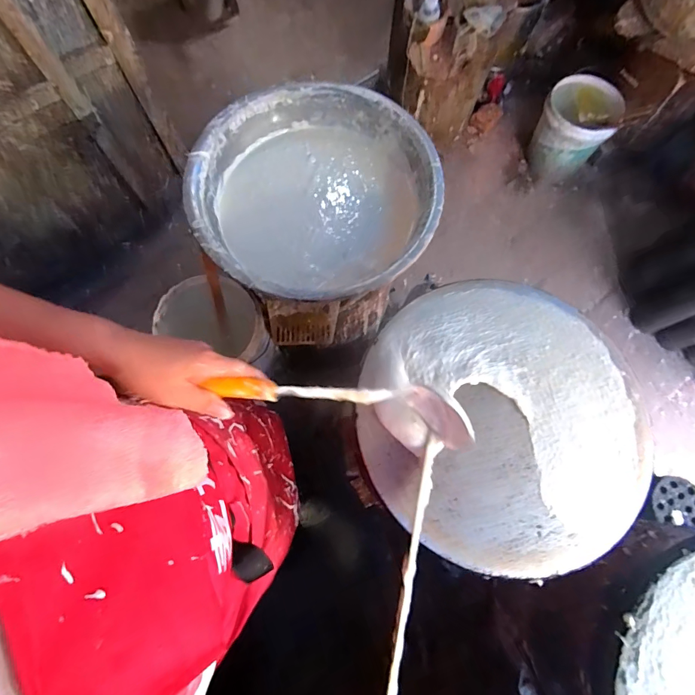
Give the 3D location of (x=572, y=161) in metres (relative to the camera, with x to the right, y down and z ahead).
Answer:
(0.866, -0.717, 1.524)

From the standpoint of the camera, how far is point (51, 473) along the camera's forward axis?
0.176m

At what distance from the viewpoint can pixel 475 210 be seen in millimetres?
1593

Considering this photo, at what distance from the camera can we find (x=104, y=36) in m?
1.022

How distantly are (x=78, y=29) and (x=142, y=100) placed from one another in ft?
0.750

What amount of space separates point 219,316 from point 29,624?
91.9 cm

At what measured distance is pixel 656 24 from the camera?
121.3cm

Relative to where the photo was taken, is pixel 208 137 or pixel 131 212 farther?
pixel 131 212

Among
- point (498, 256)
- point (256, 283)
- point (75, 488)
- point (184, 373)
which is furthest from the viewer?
point (498, 256)

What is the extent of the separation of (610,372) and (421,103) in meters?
1.362

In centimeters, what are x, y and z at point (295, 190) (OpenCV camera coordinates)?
(-11.6, -35.2, 88.9)

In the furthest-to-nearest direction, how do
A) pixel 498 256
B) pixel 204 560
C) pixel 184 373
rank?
pixel 498 256
pixel 184 373
pixel 204 560

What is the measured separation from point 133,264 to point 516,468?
53.33 inches

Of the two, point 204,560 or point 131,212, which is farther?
point 131,212

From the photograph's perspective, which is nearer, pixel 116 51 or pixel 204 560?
pixel 204 560

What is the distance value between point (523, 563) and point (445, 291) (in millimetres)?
358

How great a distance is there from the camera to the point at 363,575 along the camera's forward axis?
45.95 inches

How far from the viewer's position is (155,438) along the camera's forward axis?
0.754ft

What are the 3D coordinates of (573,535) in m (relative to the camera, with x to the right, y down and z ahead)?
(0.268, 0.223, 0.469)

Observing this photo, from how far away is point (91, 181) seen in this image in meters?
1.306

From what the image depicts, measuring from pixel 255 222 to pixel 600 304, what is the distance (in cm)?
129.2

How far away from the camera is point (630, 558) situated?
0.517m

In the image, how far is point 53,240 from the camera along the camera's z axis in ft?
4.188
